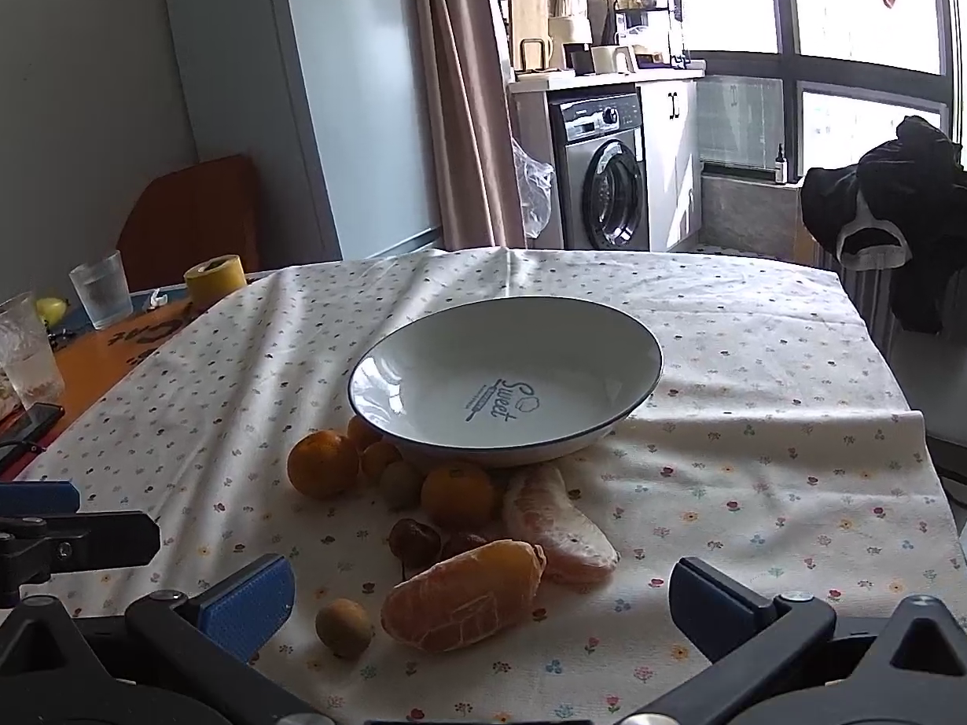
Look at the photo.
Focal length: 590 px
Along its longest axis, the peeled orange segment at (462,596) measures 0.076 m.
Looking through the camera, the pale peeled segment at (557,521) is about 0.285 m away.
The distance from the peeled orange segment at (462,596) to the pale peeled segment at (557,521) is 0.066 m.
